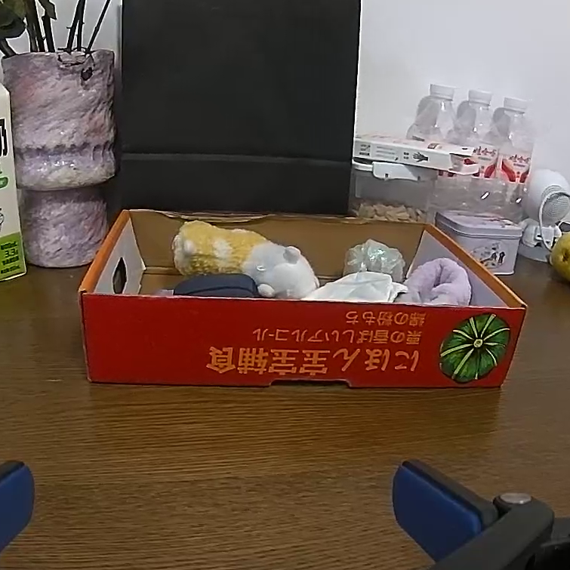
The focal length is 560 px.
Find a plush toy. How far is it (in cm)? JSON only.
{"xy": [281, 271], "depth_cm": 48.8}
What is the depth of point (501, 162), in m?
0.68
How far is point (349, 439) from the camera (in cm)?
35.0
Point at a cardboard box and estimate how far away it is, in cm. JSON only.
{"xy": [139, 336], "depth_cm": 38.2}
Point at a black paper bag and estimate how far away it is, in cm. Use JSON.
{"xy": [235, 107], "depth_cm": 56.1}
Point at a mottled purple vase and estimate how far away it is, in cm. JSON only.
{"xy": [63, 124], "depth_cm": 53.4}
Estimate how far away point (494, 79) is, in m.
0.67
